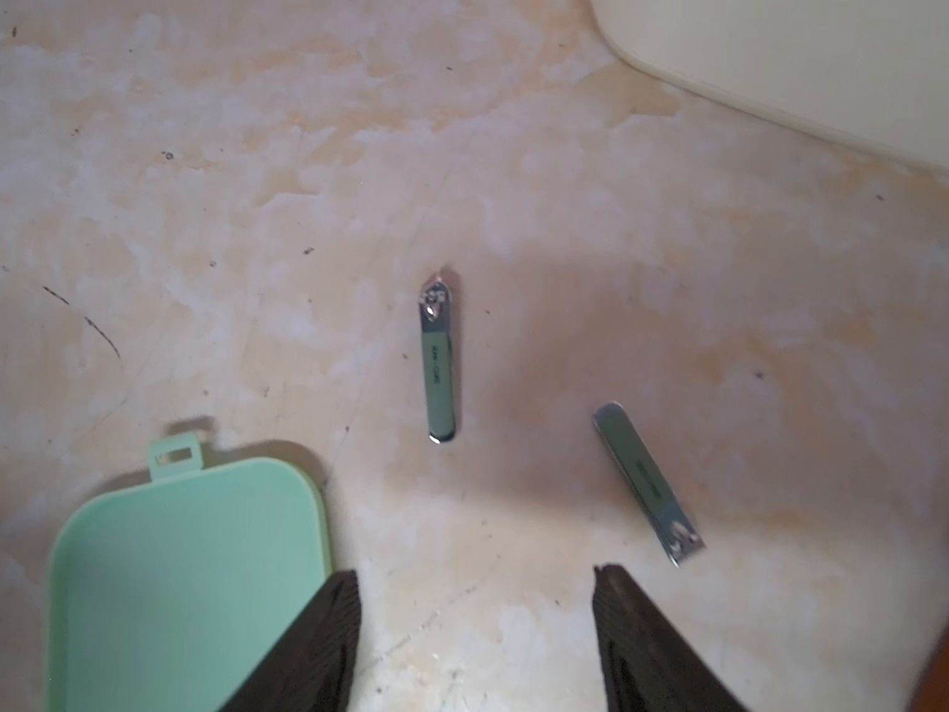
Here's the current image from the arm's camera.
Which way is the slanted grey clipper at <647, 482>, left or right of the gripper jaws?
right
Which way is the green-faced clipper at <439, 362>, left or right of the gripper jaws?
left
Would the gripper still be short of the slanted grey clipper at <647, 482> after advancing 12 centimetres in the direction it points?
Nope
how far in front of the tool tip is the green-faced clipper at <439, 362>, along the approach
About 0.089 metres.
